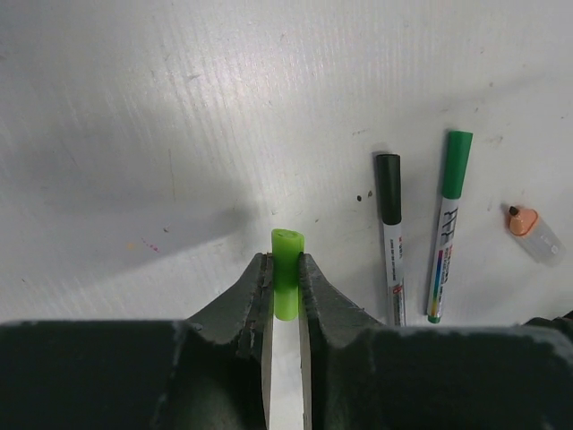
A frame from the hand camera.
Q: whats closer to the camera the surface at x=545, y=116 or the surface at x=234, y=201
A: the surface at x=234, y=201
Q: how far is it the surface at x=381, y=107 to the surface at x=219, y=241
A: 106 mm
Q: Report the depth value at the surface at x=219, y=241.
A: 168 mm
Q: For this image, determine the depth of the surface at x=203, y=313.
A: 83 mm
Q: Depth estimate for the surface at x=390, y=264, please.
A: 214 mm
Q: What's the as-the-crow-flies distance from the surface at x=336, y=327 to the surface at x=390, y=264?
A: 150 mm
